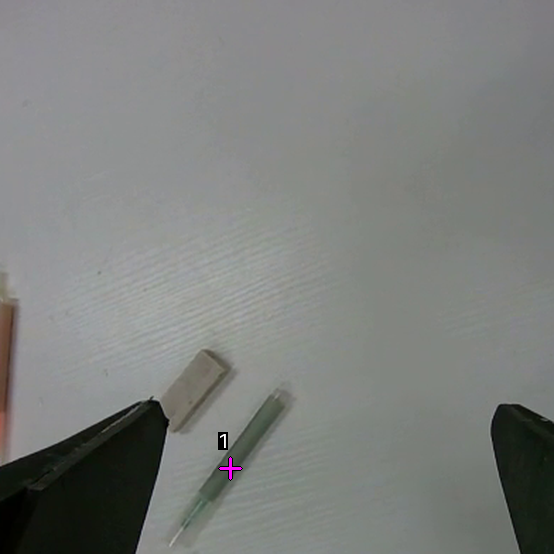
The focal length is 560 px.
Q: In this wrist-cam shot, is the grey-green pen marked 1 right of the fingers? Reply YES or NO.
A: NO
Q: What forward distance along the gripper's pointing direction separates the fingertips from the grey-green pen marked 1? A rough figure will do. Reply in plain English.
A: The forward offset of the grey-green pen marked 1 from the gripper's fingertips along the gripper's pointing direction is 81mm.
